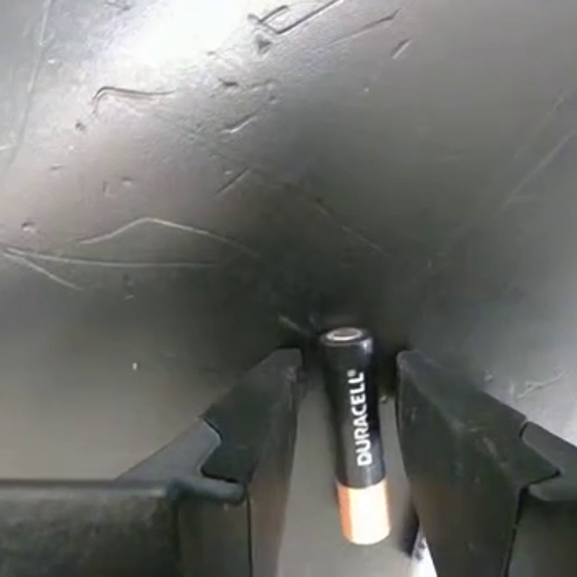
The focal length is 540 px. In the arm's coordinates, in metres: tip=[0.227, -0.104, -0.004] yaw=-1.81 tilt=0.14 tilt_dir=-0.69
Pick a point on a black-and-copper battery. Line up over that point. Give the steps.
Black-and-copper battery: pixel (347, 345)
Where the gripper would land: (341, 378)
Gap right in the picture: about 0.001 m
Gap up in the picture: about 0.009 m
Picture right, in the arm's axes = (cos(yaw), sin(yaw)) = (cos(-1.81), sin(-1.81)) = (-0.237, -0.972)
Picture up, in the arm's axes = (-sin(yaw), cos(yaw)) = (0.972, -0.237)
Move = gap right * picture right + gap up * picture up = 0.001 * (-0.237, -0.972) + 0.009 * (0.972, -0.237) = (0.009, -0.003) m
Goal = tip + move = (0.227, -0.104) + (0.009, -0.003) = (0.236, -0.107) m
Distance to move = sqrt(0.009^2 + (-0.003)^2) = 0.009 m
Already lined up (within 0.02 m)? 0.009 < 0.02, so yes
